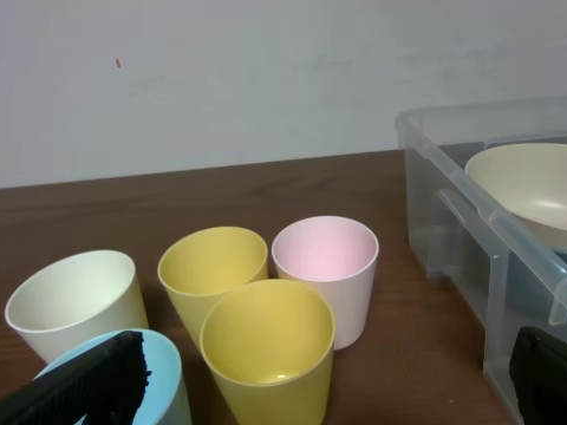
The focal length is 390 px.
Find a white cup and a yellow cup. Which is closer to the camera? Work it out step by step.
White cup: at (75, 302), depth ≈ 28.2 cm
Yellow cup: at (214, 261), depth ≈ 31.3 cm
Depths: 28.2 < 31.3
Answer: white cup
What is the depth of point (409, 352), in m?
0.296
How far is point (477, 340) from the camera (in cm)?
30.2
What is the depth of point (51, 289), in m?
0.269
